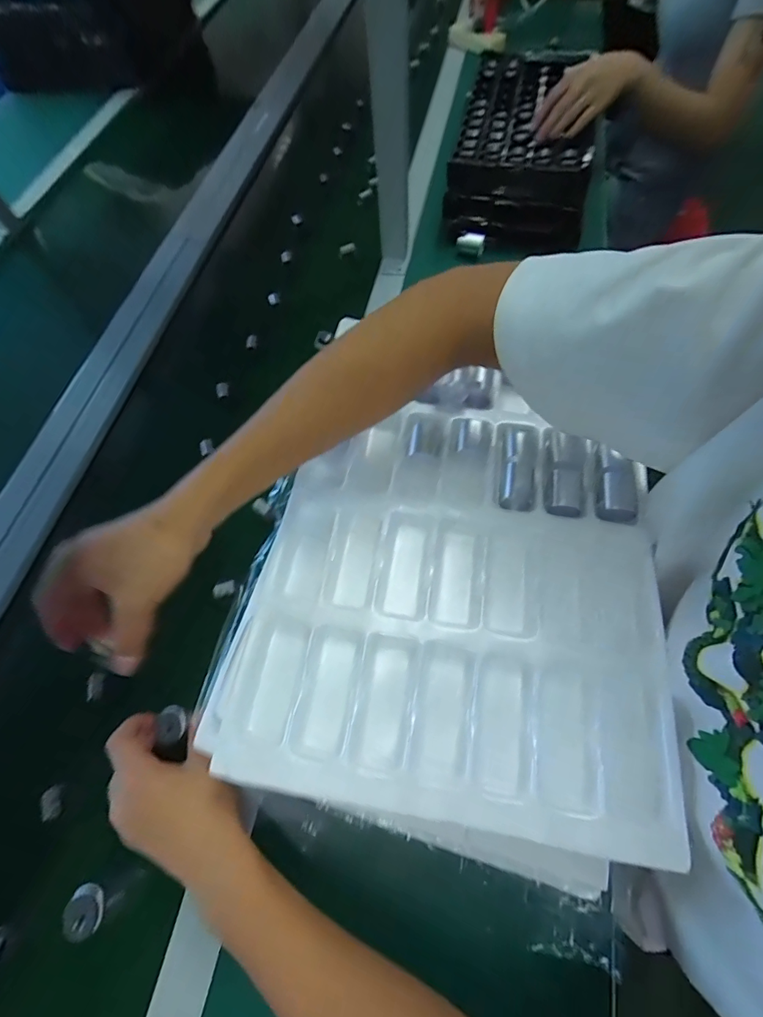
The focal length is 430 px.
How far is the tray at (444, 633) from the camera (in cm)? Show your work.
Opposite edges: (469, 366), (466, 856)
Real size: about 41.3 cm
Size in pixels = sqrt((469 - 466)^2 + (856 - 366)^2) = 490 px
Distance from the camera = focal length * real size / size in pixels = 430 * 41.3 / 490 = 36.2 cm
